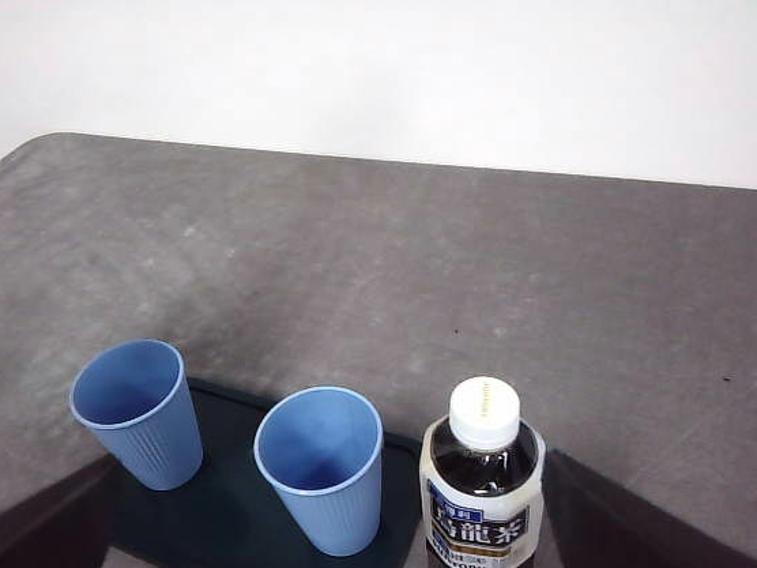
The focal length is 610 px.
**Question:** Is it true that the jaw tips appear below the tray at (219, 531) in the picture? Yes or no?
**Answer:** No.

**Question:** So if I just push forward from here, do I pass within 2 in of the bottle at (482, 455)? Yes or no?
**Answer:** no

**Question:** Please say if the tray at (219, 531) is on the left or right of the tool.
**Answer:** Left, judging by the image.

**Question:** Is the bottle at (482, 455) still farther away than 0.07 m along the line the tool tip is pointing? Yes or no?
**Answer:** yes

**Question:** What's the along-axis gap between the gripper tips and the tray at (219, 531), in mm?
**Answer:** 276 mm along the approach axis.

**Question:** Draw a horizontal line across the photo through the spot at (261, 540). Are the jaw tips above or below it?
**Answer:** In the photo, the jaw tips are above the spot at (261, 540).

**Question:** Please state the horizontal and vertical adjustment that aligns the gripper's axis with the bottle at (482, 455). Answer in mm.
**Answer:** The gripper should go 69 mm to the right and 87 mm down.

